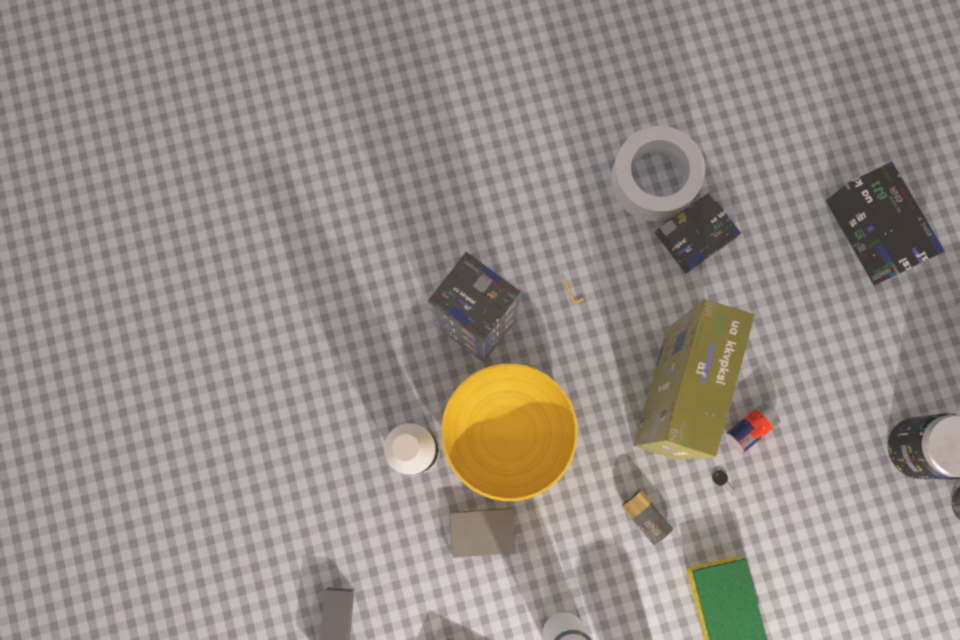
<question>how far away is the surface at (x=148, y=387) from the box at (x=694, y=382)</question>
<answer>690 millimetres.</answer>
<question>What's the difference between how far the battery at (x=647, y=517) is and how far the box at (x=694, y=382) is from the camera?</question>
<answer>156 millimetres.</answer>
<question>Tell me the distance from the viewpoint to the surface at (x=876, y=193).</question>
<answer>1141 millimetres.</answer>
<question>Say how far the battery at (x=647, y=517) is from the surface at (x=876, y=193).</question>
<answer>490 millimetres.</answer>
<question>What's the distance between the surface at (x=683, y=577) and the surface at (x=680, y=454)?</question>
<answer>184 millimetres.</answer>
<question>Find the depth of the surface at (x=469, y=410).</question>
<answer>1168 millimetres.</answer>
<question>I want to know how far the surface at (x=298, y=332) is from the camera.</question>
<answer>1201 millimetres.</answer>
